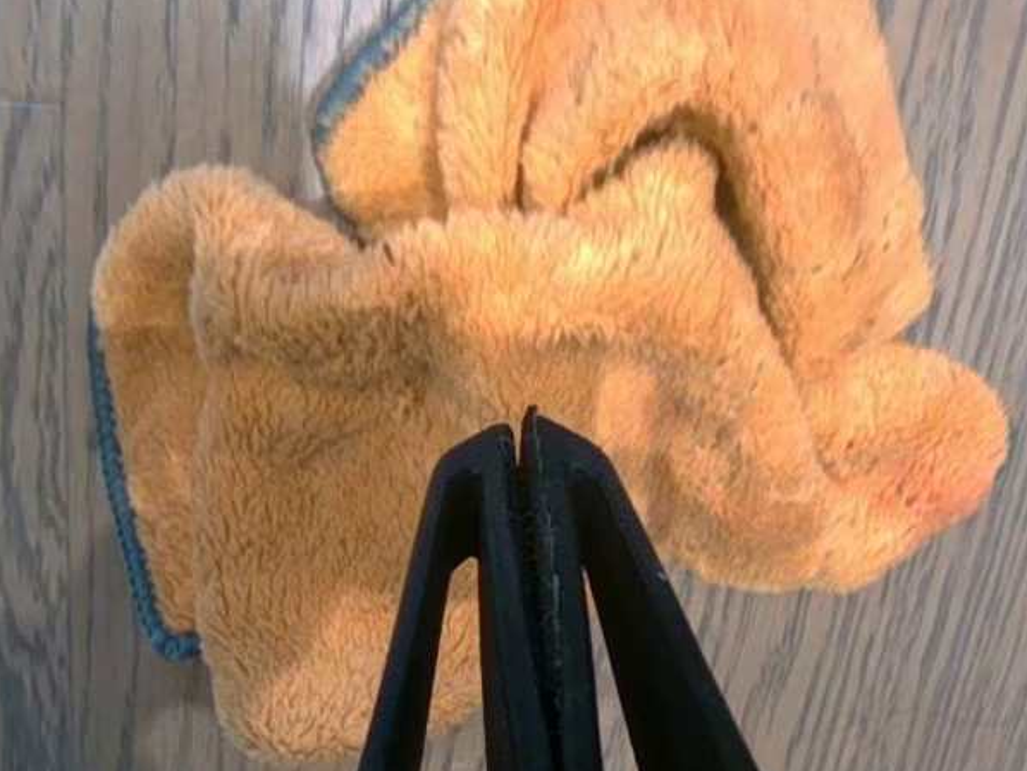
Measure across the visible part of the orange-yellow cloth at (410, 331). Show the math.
Real span ≈ 16.8 cm
Endpoints: (97, 433), (910, 169)
Span in the image = √((910 − 97)² + (433 − 169)²) = 855 px
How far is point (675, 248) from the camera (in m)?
0.183
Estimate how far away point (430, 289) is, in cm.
17.4
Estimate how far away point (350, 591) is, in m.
0.208
